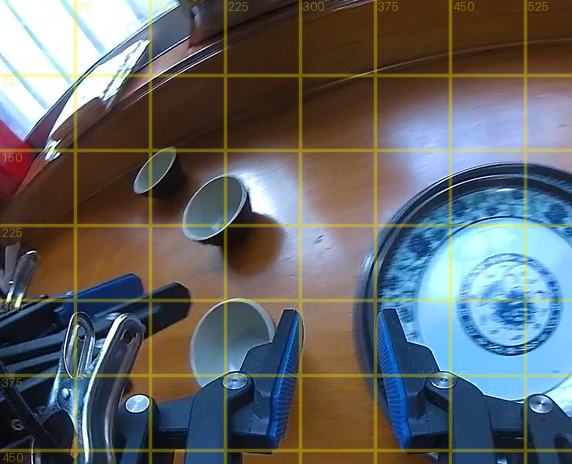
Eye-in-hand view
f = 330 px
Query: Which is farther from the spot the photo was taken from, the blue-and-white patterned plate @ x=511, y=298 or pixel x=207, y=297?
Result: Pixel x=207, y=297
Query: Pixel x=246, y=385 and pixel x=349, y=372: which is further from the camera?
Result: Pixel x=349, y=372
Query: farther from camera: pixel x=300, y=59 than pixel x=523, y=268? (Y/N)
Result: Y
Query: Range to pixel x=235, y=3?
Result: 24.3 centimetres
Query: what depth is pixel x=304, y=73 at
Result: 28.5 centimetres
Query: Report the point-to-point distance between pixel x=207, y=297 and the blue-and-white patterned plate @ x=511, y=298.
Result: 19.4 centimetres
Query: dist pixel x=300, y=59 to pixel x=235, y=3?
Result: 8.3 centimetres
